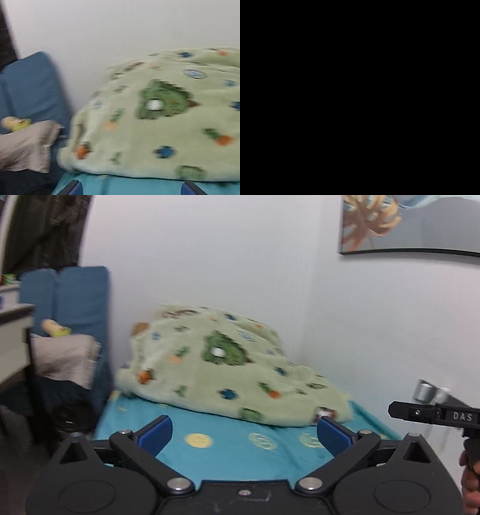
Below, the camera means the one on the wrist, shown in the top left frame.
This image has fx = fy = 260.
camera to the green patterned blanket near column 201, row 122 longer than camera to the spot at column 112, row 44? no
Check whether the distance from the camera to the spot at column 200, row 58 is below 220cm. yes
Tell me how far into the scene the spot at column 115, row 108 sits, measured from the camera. The depth of the spot at column 115, row 108 is 87.9cm.
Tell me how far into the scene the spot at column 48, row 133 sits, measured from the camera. The spot at column 48, row 133 has a depth from the camera of 119.0cm.
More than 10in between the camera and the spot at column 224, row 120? yes
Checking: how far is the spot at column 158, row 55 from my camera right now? In this image, the depth of the spot at column 158, row 55 is roughly 113.0cm.
